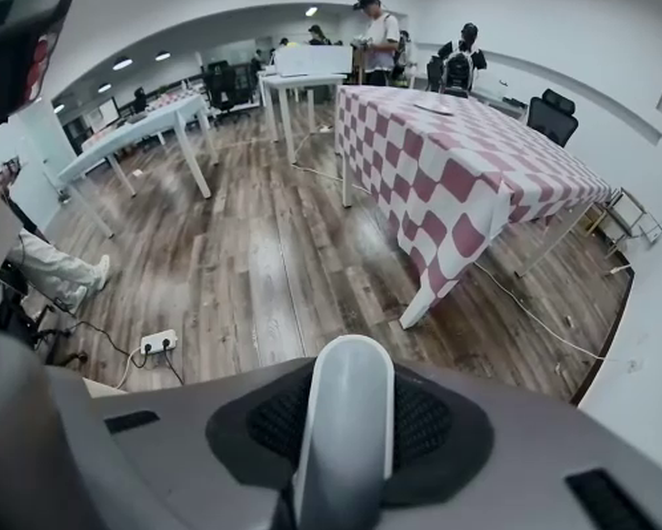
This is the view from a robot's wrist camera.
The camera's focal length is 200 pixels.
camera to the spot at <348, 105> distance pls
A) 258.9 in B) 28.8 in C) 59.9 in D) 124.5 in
B)
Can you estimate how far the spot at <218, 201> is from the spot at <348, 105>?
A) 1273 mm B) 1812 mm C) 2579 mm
A)
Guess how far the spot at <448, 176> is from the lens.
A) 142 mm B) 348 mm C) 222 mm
B)
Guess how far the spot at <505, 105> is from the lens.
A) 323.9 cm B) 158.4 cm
B)
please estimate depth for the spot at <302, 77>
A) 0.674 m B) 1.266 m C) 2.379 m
B)
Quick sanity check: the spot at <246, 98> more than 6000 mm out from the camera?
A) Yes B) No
B)
